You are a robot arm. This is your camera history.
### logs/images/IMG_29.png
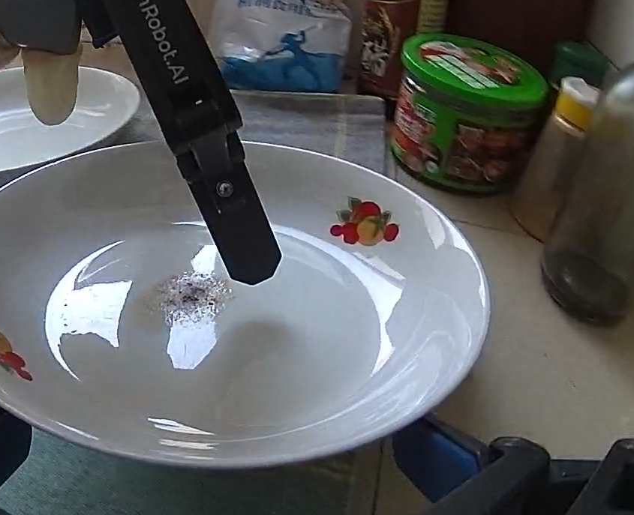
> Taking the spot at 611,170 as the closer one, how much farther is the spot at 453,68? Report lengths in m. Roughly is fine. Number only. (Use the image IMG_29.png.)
0.10
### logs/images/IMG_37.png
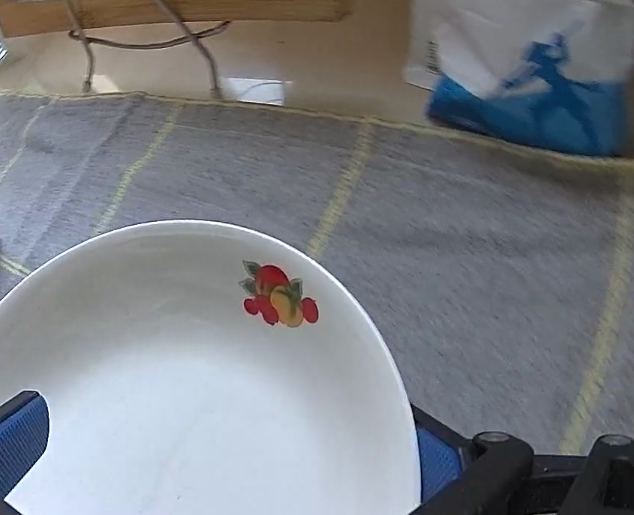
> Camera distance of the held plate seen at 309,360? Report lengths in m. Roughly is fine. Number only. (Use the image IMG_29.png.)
0.16
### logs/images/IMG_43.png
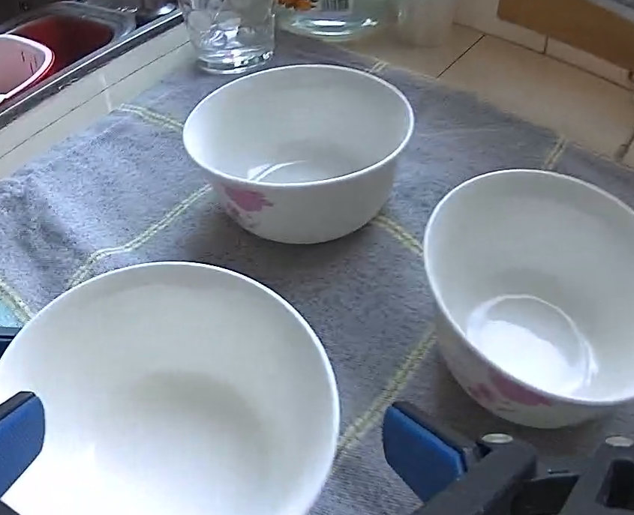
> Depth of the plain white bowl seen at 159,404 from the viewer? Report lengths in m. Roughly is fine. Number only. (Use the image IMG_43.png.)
0.16
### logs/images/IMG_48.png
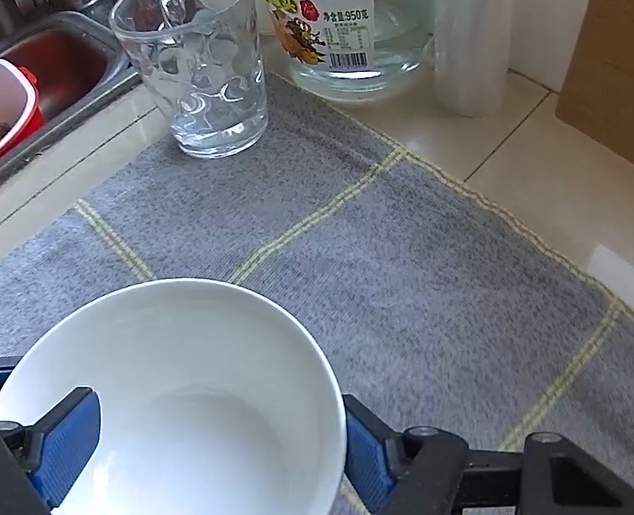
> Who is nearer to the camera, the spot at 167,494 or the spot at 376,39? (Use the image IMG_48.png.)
spot at 167,494
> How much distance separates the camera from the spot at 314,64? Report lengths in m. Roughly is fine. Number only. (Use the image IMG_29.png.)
0.43
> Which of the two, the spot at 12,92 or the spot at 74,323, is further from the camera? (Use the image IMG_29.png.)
spot at 12,92
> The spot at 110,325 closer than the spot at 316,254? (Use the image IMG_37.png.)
yep
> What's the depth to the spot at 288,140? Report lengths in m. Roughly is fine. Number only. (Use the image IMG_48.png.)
0.33
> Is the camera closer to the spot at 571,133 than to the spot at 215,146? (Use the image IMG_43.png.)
nope
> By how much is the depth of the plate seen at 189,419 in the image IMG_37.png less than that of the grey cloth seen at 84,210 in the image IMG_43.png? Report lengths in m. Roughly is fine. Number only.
0.13
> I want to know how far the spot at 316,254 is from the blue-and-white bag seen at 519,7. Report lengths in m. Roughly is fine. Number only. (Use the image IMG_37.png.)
0.16
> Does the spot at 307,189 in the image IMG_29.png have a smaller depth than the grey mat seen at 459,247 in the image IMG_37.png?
yep
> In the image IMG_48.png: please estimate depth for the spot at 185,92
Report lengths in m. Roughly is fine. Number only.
0.29
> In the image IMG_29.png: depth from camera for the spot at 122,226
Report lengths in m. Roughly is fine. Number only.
0.18
